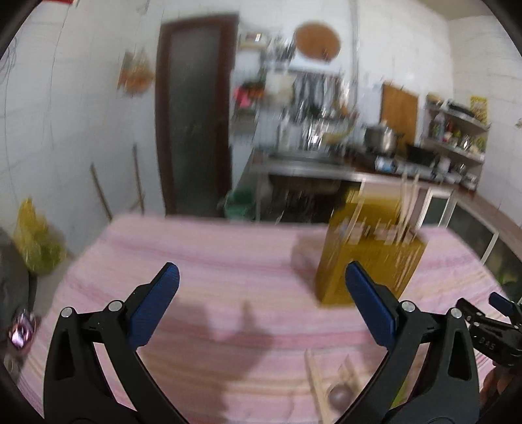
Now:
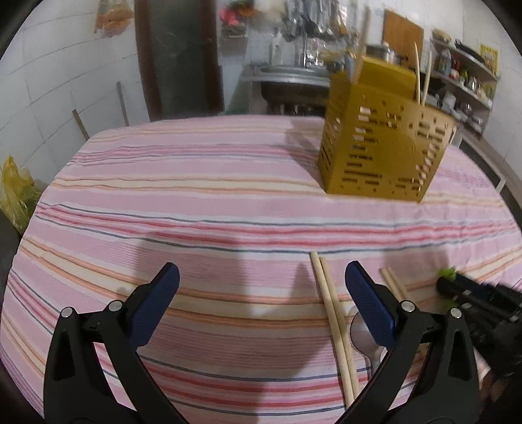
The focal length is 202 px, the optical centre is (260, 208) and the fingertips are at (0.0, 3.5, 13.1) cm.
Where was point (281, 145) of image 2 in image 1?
[287, 262]
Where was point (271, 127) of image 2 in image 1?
[279, 241]
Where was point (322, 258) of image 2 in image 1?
[314, 353]
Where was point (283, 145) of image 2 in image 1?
[288, 262]
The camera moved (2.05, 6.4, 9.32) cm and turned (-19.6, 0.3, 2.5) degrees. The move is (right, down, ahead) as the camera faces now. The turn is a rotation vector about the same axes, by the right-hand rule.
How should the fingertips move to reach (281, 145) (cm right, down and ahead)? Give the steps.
Same point in image 1: (287, 262)
Lens distortion: too large to triangulate
Estimated depth ≈ 28.8 cm
Right of the camera ≈ 3.1 cm
Down from the camera ≈ -9.2 cm
From the fingertips = (right, down, depth) − fingertips = (3.1, -9.2, 28.8) − (0.0, 3.5, 13.1) = (3.1, -12.7, 15.7) cm
Between the fingers? no
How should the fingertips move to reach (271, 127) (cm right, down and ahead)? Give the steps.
Same point in image 1: (279, 241)
Lens distortion: too large to triangulate
Estimated depth ≈ 33.1 cm
Right of the camera ≈ 1.9 cm
Down from the camera ≈ -14.1 cm
From the fingertips = (right, down, depth) − fingertips = (1.9, -14.1, 33.1) − (0.0, 3.5, 13.1) = (1.9, -17.6, 20.0) cm
Between the fingers? no
